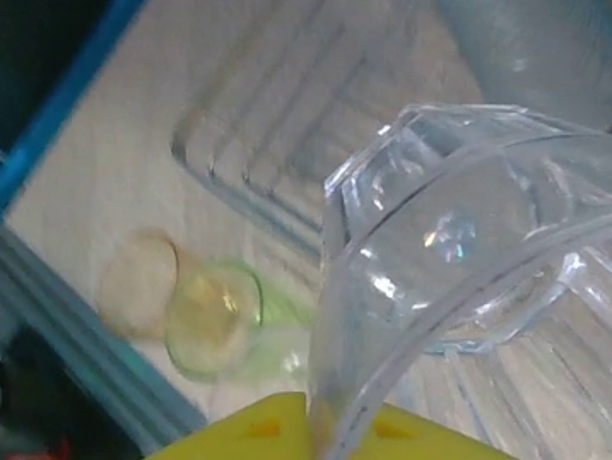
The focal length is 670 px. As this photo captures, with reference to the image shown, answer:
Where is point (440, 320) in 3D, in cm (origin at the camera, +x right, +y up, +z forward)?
(1.4, -1.0, 7.3)

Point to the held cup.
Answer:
(542, 281)

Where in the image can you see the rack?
[258,166]

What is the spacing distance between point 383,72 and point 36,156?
0.430 meters

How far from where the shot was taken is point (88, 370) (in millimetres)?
560

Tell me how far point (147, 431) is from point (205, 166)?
215mm

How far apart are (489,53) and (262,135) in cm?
25.9

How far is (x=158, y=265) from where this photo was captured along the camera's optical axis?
1.475 feet

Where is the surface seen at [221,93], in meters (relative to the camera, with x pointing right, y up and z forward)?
(-0.076, 0.123, 0.596)

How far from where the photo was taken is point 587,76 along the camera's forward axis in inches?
13.36

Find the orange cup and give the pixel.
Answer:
(137, 281)

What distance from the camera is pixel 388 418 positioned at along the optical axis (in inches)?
3.27

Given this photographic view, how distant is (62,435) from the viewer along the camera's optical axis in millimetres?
512

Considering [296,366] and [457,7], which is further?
[296,366]

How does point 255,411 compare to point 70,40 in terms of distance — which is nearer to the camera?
point 255,411

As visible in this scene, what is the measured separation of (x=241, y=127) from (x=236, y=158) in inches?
1.13

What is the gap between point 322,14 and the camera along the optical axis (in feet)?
1.846

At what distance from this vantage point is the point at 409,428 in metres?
0.081

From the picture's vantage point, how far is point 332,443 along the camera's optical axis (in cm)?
7.6

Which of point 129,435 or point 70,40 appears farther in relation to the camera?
point 70,40
